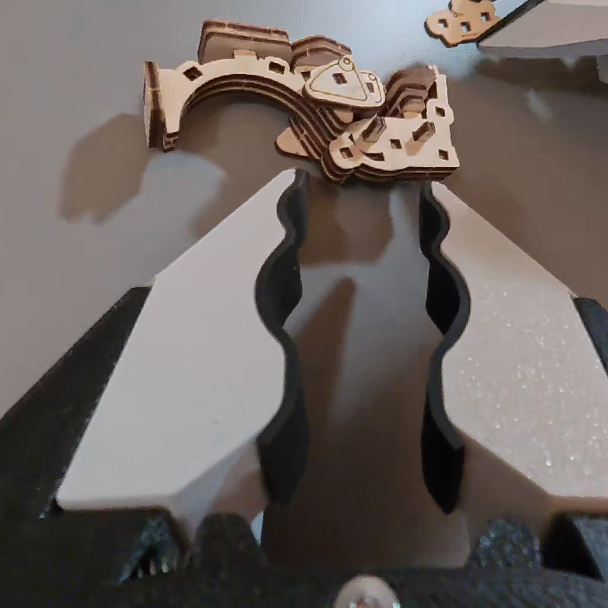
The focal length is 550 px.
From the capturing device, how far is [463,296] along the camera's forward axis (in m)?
0.093

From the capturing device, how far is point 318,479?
0.146 meters

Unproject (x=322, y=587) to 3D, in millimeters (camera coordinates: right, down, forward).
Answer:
(2, 26, 56)

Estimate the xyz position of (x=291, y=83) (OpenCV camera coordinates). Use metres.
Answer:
(-0.002, -0.060, 0.142)

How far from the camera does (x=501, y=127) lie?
19.3 centimetres

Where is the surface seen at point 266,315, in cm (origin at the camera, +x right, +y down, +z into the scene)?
(-0.5, 0.1, 9.5)

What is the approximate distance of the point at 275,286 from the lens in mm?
102

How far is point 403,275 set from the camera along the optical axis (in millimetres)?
166

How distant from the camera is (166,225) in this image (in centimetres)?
14.2

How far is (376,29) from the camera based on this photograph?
0.178 m

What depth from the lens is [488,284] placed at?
9.3cm

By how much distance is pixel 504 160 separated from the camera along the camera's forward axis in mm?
191
